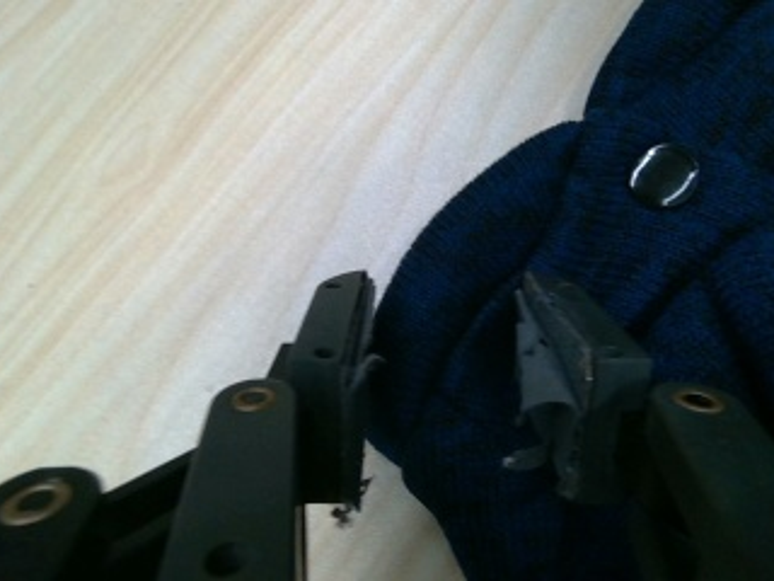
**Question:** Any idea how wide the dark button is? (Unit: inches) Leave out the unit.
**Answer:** 0.4

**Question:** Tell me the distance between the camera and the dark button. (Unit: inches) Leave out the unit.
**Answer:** 3.8

